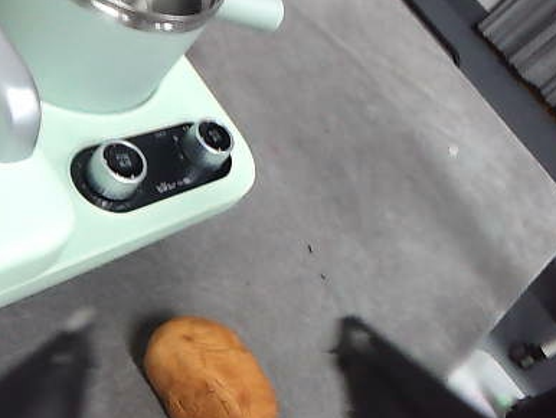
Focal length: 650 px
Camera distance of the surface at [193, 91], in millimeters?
494
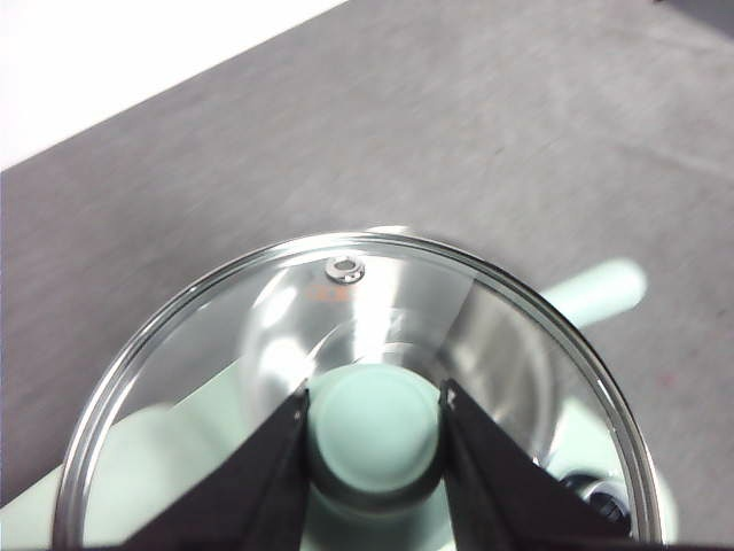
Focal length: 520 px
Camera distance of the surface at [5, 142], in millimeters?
460
